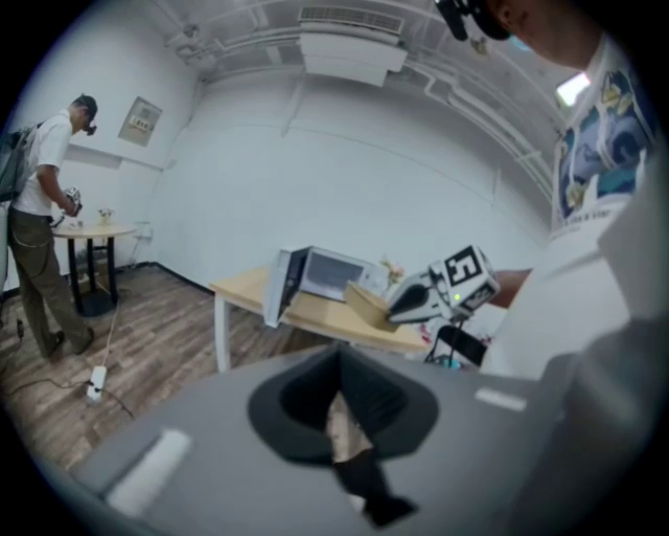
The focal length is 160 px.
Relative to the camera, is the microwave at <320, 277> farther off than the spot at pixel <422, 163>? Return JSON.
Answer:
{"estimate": false}
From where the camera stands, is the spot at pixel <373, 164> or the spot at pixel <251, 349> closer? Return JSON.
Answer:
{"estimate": "spot at pixel <251, 349>"}
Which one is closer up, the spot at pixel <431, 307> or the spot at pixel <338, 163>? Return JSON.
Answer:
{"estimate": "spot at pixel <431, 307>"}
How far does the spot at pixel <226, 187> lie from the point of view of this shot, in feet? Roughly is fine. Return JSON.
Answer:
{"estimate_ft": 5}
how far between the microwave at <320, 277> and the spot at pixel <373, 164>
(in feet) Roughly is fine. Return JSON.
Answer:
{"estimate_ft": 4}
